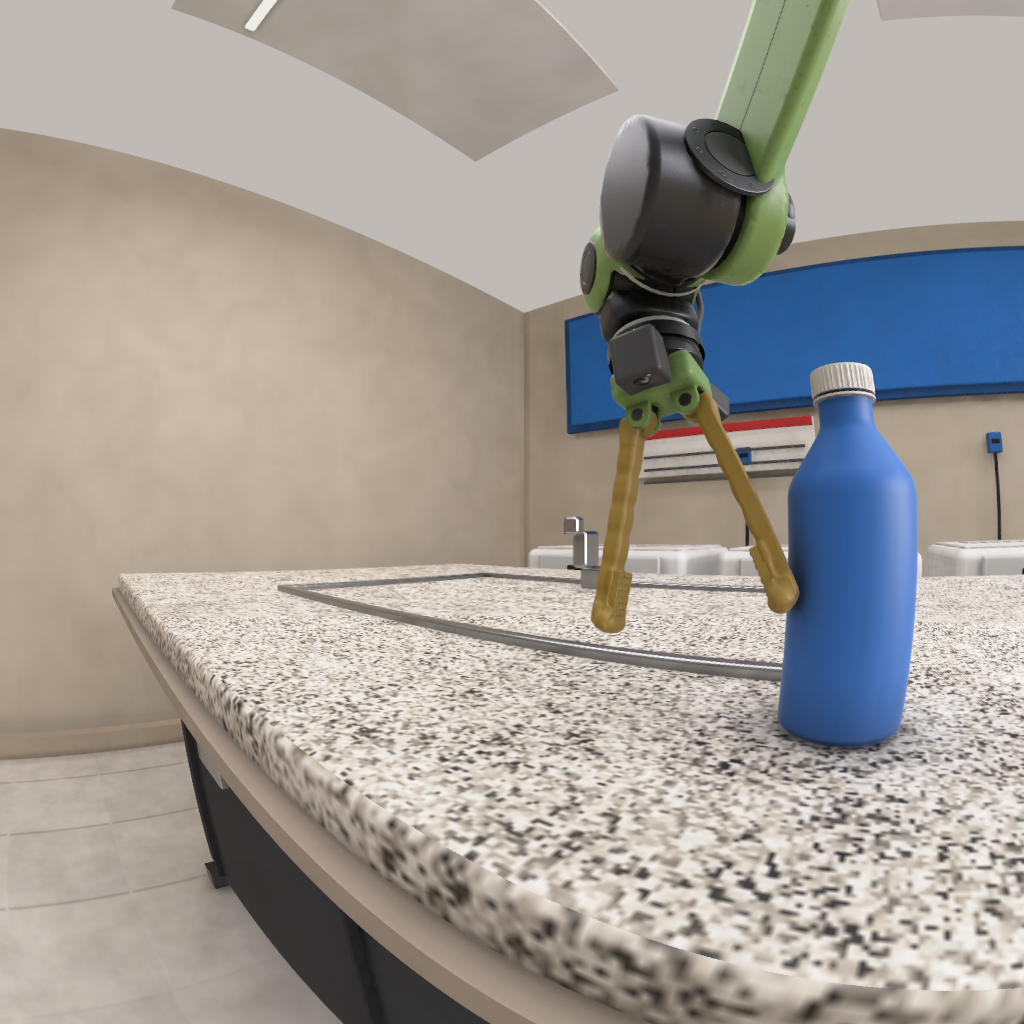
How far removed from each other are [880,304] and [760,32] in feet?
10.558

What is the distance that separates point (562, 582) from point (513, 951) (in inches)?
43.19

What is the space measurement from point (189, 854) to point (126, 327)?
2.329 metres

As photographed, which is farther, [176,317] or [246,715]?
[176,317]

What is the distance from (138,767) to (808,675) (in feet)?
7.857

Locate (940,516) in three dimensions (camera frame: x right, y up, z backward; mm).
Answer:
(2591, -27, -2146)

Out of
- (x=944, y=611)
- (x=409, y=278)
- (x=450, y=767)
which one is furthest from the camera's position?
(x=409, y=278)

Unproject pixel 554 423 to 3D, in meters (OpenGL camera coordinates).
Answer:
(0.357, 0.743, -4.036)

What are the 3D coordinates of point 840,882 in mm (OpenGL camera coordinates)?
(112, -126, -105)

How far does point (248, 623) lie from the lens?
1.854 feet

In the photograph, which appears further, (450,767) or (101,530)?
(101,530)

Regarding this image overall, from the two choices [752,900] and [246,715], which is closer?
[752,900]

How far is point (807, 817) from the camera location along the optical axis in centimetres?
15.0

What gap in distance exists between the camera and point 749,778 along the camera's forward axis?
0.639 feet

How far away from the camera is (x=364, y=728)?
10.68 inches

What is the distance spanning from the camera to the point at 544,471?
4.085m

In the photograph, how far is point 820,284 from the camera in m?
2.523

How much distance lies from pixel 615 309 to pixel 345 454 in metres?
2.778

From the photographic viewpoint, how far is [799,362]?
2.653 metres

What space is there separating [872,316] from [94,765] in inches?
188.94

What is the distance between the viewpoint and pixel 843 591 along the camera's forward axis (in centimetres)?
21.2

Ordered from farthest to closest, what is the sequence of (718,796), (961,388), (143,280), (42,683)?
(961,388), (143,280), (42,683), (718,796)

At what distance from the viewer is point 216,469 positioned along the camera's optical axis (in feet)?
7.283
